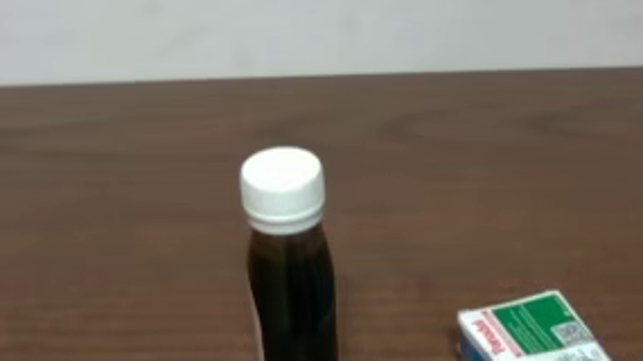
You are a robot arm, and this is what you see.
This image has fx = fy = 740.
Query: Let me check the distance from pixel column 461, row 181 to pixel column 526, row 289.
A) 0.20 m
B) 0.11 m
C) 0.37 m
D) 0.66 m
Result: B
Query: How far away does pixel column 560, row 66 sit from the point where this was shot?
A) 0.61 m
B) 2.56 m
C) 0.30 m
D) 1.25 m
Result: A
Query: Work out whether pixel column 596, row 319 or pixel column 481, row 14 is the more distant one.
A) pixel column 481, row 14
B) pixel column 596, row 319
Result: A
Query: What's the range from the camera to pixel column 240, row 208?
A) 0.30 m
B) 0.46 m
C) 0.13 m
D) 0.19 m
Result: B
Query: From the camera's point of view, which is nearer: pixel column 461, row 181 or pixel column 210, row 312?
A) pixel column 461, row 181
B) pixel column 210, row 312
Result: B
